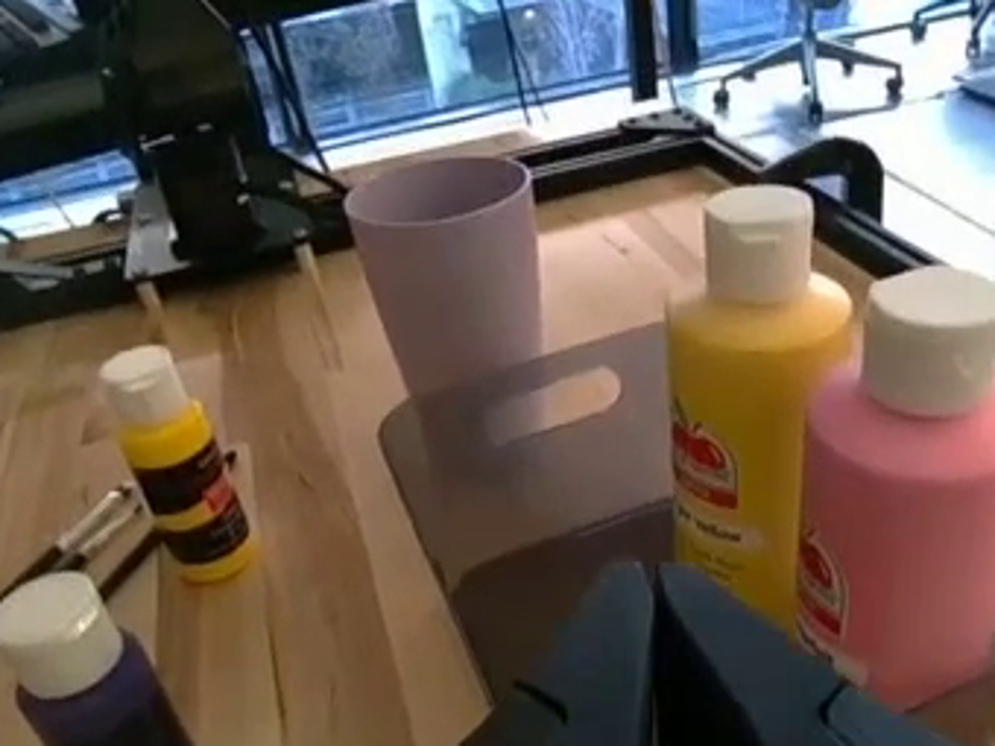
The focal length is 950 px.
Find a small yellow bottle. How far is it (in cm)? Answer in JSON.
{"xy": [165, 434], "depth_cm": 35.9}
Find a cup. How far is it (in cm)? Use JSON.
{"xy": [446, 232], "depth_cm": 35.8}
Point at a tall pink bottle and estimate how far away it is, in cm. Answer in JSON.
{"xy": [920, 416], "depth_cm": 19.6}
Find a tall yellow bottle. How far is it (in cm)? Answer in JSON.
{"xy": [765, 326], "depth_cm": 23.9}
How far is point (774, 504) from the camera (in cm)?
26.1
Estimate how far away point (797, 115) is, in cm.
339.4
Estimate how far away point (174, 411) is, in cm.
35.9
